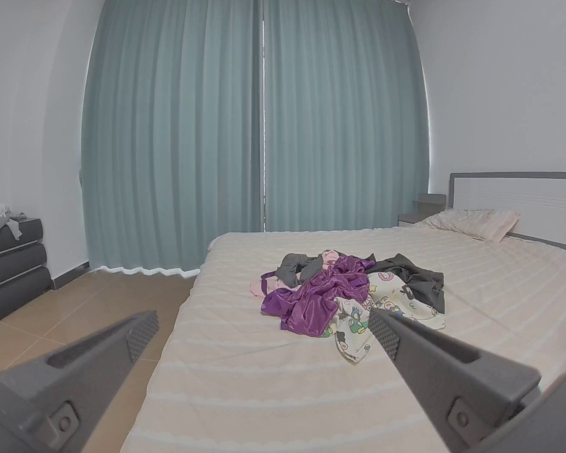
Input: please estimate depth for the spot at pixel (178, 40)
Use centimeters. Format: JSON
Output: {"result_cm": 135.5}
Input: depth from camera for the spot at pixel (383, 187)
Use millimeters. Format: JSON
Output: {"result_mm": 1935}
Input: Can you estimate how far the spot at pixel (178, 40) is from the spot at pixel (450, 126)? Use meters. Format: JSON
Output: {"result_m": 2.547}
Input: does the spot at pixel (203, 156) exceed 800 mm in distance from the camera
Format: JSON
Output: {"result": true}
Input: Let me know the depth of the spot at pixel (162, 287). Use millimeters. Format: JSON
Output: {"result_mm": 1512}
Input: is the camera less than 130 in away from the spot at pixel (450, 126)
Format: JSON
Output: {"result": true}
